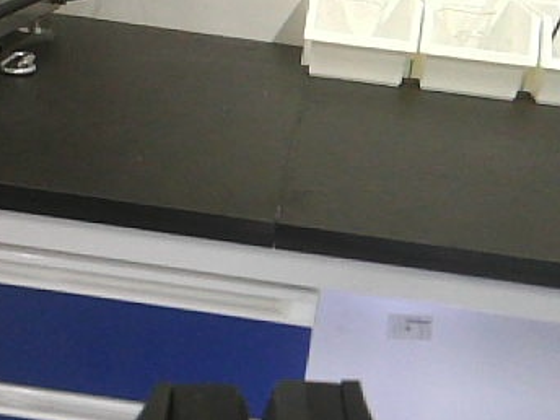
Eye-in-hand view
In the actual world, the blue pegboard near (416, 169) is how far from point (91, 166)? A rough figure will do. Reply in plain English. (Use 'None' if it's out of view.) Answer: None
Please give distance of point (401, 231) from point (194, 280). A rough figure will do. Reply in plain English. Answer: Going straight from point (401, 231) to point (194, 280) covers 18 centimeters.
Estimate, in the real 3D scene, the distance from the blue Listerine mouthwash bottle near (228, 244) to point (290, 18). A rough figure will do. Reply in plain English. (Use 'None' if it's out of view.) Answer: None
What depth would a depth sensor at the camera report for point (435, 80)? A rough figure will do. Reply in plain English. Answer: Measured from the camera, point (435, 80) is 113 centimeters away.
